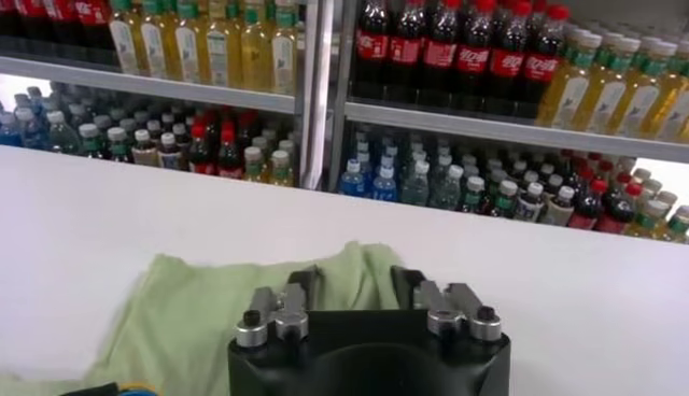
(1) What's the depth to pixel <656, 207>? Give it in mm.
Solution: 643 mm
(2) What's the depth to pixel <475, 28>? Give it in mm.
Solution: 570 mm
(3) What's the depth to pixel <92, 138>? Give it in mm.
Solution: 733 mm
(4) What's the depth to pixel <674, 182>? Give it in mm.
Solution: 850 mm
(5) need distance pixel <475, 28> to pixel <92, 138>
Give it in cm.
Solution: 76.7 cm
